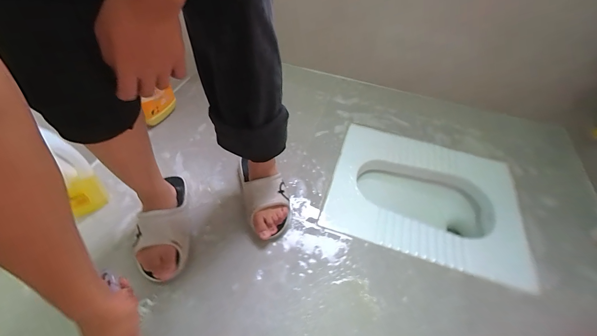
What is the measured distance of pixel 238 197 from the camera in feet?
2.59

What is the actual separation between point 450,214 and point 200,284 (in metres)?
0.83

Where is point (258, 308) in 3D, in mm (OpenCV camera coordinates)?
(-90, 314, 603)

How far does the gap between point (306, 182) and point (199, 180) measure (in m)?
0.33

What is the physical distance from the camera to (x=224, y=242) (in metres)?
0.69

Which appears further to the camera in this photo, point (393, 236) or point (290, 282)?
point (393, 236)

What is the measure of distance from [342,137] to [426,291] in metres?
0.56

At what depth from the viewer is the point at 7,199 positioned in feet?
0.70

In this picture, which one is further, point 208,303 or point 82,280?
point 208,303

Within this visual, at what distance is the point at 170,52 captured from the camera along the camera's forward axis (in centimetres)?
34.4

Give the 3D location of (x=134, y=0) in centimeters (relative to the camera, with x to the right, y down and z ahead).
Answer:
(-18.3, -18.8, 30.1)

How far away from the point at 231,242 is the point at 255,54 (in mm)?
470

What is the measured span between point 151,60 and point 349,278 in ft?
1.96

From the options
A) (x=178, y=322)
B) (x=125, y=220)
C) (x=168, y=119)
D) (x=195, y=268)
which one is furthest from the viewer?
(x=168, y=119)

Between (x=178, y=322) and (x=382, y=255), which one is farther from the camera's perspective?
(x=382, y=255)

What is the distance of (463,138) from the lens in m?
1.06

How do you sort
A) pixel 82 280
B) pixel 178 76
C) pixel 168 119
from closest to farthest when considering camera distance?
pixel 82 280
pixel 178 76
pixel 168 119

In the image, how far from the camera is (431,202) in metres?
0.96

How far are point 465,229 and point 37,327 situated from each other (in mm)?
1168

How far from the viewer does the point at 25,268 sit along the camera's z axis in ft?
0.84

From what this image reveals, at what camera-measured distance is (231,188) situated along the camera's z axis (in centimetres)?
81.3

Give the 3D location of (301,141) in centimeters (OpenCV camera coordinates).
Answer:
(1.2, -9.7, 97.0)

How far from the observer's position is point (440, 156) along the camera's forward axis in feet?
3.18
